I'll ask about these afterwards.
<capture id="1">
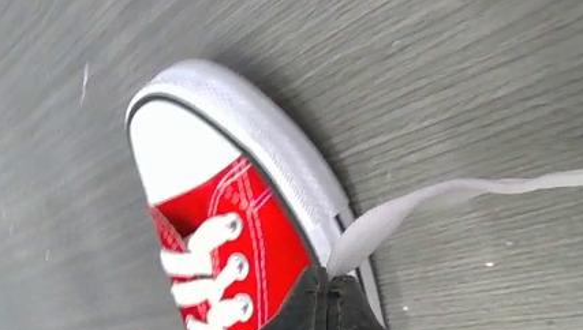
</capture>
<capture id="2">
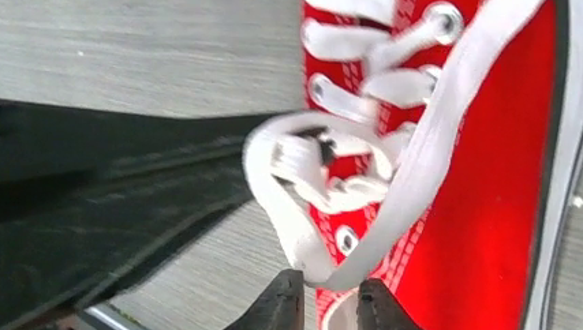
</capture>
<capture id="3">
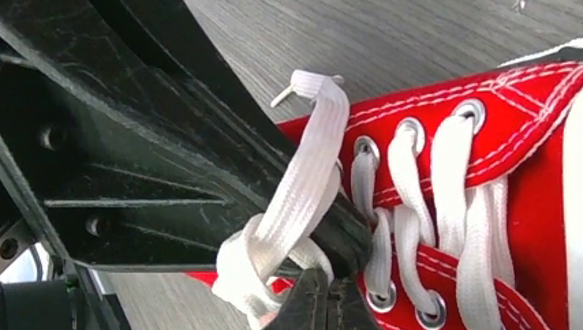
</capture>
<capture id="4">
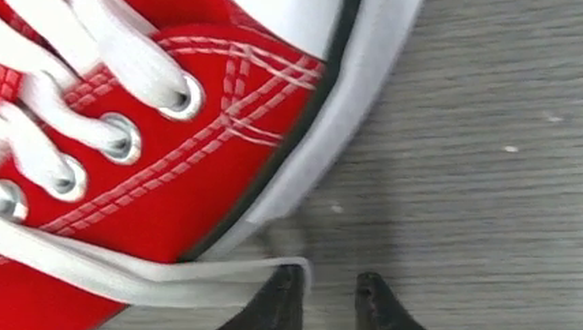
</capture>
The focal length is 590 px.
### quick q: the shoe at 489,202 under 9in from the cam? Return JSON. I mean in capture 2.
{"result": true}

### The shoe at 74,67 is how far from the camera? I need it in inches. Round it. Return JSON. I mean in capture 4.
{"result_in": 5}

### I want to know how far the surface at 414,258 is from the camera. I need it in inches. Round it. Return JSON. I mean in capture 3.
{"result_in": 5}

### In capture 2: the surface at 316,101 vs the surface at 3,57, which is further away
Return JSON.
{"result": "surface at 3,57"}

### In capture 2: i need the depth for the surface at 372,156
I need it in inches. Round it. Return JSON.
{"result_in": 7}

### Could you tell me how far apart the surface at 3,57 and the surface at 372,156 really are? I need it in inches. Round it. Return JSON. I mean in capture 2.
{"result_in": 16}

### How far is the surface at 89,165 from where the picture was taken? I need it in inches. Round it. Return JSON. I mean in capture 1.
{"result_in": 15}

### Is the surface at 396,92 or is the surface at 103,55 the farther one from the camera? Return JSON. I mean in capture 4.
{"result": "surface at 396,92"}

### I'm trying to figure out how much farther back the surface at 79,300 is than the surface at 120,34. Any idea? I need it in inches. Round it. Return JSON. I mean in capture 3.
{"result_in": 14}

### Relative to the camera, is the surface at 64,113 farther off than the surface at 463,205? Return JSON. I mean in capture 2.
{"result": false}

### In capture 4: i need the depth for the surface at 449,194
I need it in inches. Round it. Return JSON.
{"result_in": 6}

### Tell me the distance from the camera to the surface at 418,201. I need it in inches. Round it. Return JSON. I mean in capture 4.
{"result_in": 6}

